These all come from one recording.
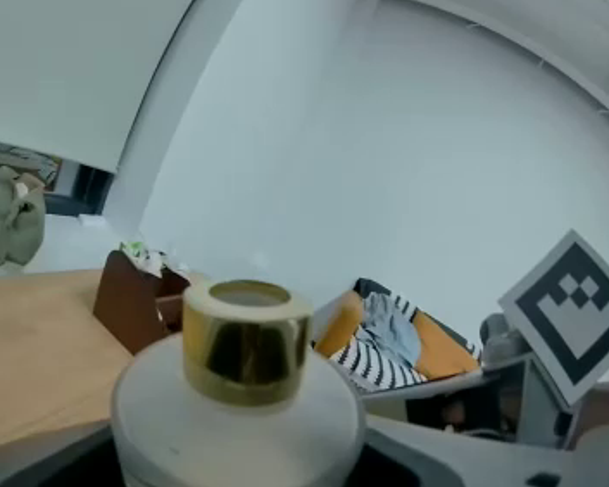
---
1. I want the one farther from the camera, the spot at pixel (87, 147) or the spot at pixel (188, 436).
The spot at pixel (87, 147)
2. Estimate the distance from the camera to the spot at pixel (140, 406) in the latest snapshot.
6.1 centimetres
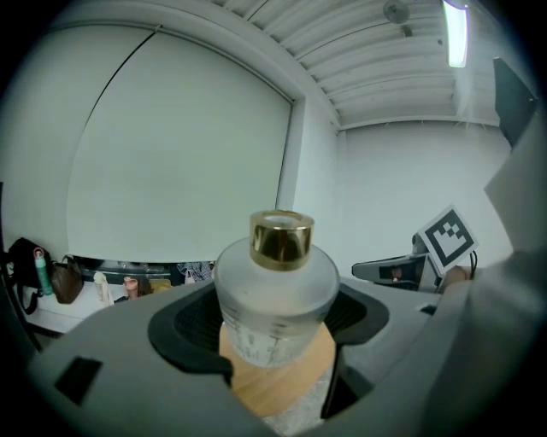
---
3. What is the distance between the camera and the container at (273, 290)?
7.1 centimetres
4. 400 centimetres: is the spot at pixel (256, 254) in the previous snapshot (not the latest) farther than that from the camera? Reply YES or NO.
NO
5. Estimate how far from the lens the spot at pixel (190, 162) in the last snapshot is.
77.0 centimetres
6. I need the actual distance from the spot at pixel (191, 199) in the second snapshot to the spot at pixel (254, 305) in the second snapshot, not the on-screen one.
94.6 centimetres
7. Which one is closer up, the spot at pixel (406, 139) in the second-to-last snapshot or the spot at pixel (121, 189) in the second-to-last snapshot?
The spot at pixel (121, 189) in the second-to-last snapshot
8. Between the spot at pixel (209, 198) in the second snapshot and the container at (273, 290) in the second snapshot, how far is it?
96.8 centimetres
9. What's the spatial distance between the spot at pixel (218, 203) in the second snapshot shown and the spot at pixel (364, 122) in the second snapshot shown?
233.0 centimetres
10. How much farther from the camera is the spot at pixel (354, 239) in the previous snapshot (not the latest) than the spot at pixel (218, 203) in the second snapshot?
78.0 centimetres
